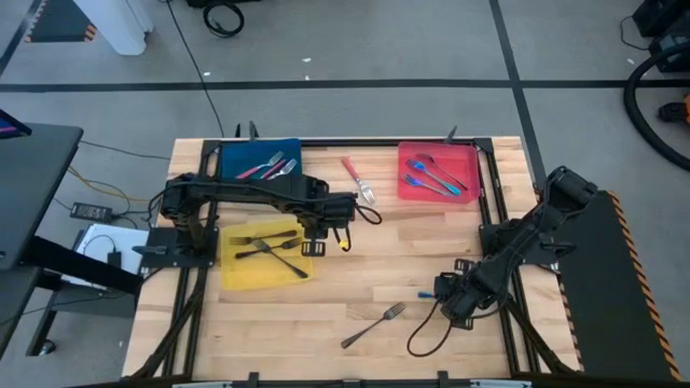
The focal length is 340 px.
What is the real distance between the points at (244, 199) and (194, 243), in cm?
32.2
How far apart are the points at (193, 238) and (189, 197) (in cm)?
27.9
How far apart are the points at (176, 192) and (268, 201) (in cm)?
19.0
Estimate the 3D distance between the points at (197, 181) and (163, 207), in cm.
10.2
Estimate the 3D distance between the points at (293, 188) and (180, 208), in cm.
22.3
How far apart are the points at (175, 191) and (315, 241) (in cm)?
31.7
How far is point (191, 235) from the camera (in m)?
0.866
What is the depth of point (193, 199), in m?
0.657
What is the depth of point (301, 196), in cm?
65.1
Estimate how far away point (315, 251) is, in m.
0.795
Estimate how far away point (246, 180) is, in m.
0.661
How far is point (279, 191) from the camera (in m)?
0.654
